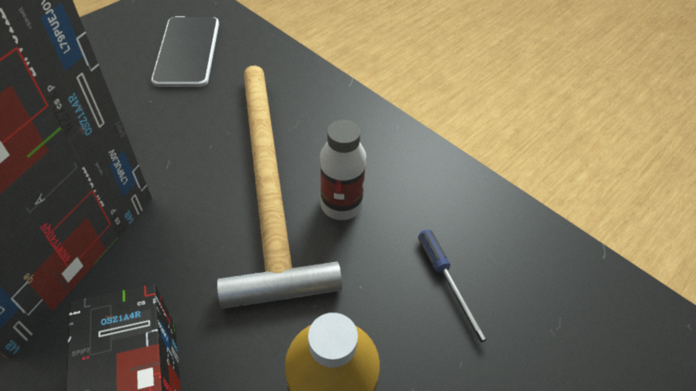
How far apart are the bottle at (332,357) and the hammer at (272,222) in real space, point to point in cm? Best guess: 22.8 cm.
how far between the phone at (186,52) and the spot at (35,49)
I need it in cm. Around 35.0 cm, point to point.
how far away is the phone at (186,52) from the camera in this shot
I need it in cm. Somewhere near 72.1 cm.
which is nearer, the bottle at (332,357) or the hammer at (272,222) The bottle is nearer the lens.
